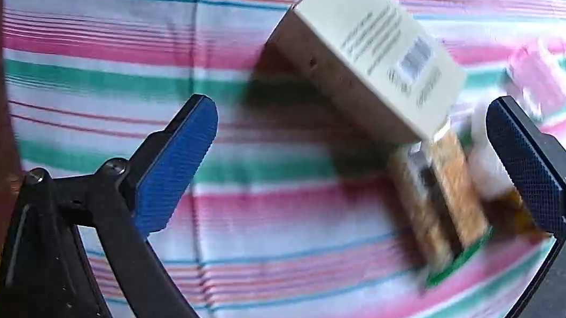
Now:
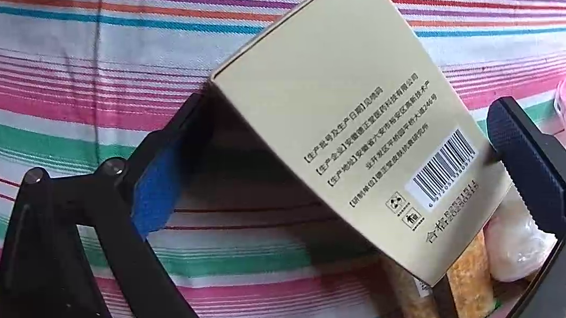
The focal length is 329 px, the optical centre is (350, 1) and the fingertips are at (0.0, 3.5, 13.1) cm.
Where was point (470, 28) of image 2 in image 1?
[429, 14]
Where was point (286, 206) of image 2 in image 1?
[320, 127]
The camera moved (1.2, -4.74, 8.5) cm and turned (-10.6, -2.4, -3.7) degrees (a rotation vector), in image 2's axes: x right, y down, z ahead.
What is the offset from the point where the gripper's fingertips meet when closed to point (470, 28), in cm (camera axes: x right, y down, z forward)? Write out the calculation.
Match in image 1: (429, 14)
Lens distortion: small
Corrected for the turn = (429, 14) rotated by (10.6, 2.4, 3.7) degrees = (445, -42)
Disparity in y = -42 − 28 = -70 px
Pixels from centre = -42 − 1 = -43 px
Depth = (focal length × move down − pixels from centre × move ahead) ÷ disparity = (329 × (-4.74) − (-43) × 8.5) ÷ (-70) = (-1559.46 − (-365.5)) ÷ (-70) = -1193.96 ÷ (-70) = 17.1 cm
Right of the camera ≈ 6.5 cm
Down from the camera ≈ 1.5 cm
Offset = (right, down, depth) − fingertips = (6.5, 1.5, 17.1) − (0.0, 3.5, 13.1) = (6.5, -2.0, 4.0) cm
Is that point where the fingertips would close? no
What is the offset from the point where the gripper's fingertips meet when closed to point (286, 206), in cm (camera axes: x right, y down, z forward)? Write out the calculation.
Match in image 1: (320, 127)
Lens distortion: too large to triangulate
Depth by eye ≈ 11.4 cm
Right of the camera ≈ -2.6 cm
Down from the camera ≈ 8.4 cm
Offset = (right, down, depth) − fingertips = (-2.6, 8.4, 11.4) − (0.0, 3.5, 13.1) = (-2.6, 4.9, -1.7) cm
Is that point where the fingertips would close? no
